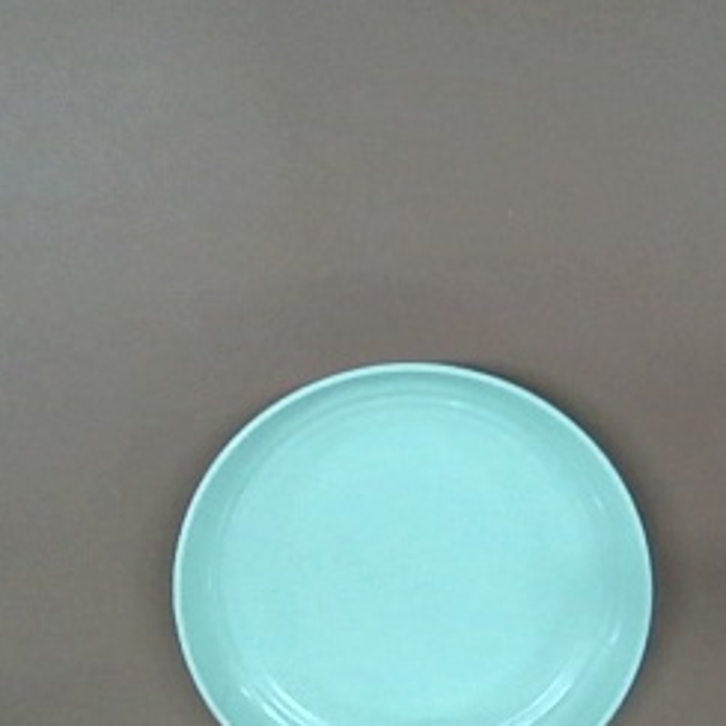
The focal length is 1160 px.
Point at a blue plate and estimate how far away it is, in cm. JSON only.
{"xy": [412, 590], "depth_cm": 50.0}
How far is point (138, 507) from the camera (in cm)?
49.5
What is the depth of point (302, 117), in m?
0.453
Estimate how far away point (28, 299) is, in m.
0.473
